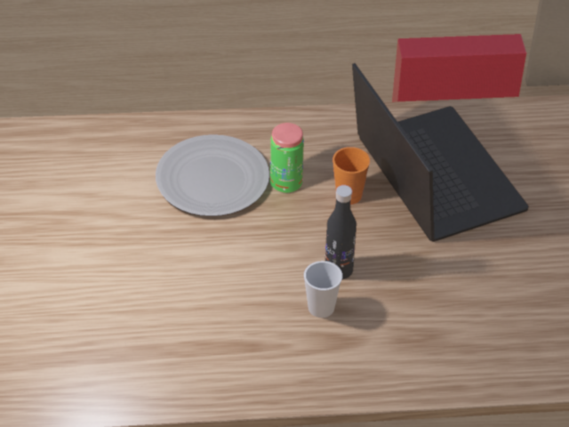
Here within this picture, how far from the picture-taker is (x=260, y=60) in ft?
16.062

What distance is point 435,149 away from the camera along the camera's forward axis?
10.688 feet

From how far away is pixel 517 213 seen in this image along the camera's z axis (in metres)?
3.136

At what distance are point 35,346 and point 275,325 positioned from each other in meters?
0.475

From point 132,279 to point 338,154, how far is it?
0.513 m

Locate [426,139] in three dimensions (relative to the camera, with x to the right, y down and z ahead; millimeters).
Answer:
(317, -166, 3279)

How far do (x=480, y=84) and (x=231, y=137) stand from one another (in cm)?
136.6

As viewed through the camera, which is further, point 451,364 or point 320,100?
point 320,100

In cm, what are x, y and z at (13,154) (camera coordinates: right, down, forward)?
(-59.9, -13.1, 324.4)

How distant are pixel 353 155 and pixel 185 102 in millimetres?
1701

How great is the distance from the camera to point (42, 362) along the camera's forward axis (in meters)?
2.849

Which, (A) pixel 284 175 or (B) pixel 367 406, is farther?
(A) pixel 284 175

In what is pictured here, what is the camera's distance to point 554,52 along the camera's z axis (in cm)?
472.6

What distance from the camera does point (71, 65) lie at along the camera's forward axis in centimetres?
486.5

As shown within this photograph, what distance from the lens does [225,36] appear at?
498.1cm

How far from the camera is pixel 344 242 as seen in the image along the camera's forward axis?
292.4cm

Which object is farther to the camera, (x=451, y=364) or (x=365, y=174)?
(x=365, y=174)

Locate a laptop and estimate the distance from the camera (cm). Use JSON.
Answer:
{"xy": [452, 161], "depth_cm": 323.3}
